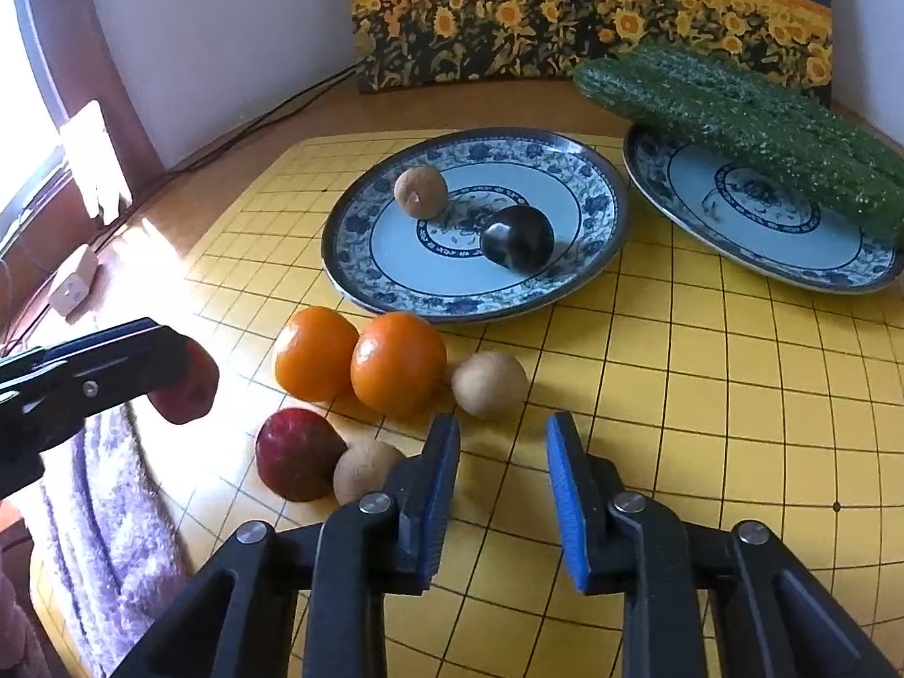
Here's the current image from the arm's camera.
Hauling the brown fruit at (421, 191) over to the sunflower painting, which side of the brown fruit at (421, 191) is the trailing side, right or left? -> Left
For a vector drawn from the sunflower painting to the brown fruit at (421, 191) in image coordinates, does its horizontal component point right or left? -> Left
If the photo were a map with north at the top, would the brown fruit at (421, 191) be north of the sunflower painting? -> No
